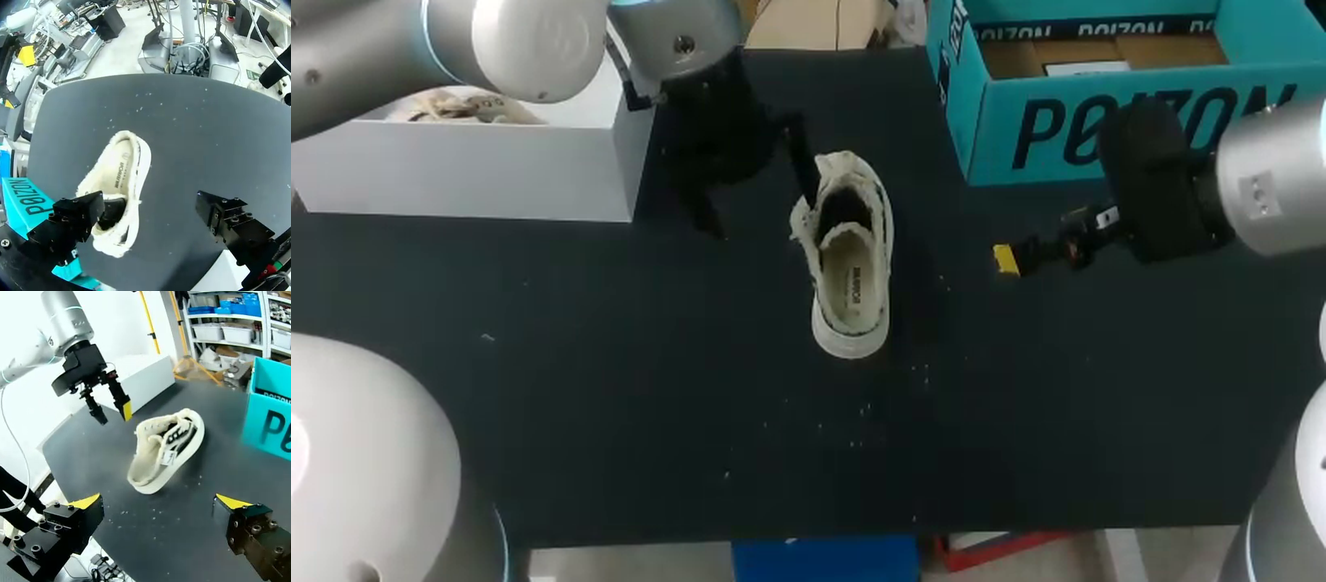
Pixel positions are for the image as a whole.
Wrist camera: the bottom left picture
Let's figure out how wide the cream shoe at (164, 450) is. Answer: 13.4 cm
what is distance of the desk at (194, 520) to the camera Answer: 26.6 cm
